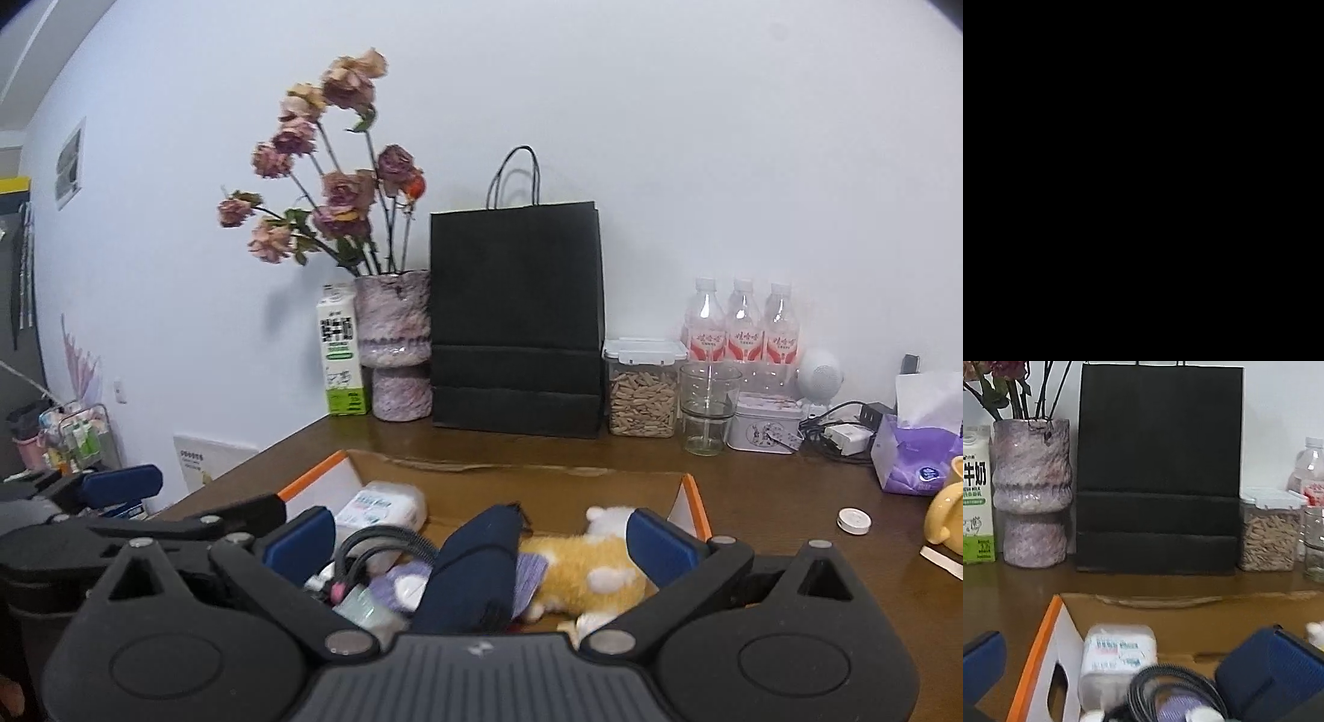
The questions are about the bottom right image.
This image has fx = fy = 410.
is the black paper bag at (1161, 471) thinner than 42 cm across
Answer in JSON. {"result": true}
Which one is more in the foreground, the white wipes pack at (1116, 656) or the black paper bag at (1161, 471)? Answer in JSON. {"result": "white wipes pack"}
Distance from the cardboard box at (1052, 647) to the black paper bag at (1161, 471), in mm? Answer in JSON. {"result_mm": 375}
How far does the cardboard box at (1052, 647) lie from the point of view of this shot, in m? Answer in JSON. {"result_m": 0.307}
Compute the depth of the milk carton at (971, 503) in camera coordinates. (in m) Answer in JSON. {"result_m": 0.648}
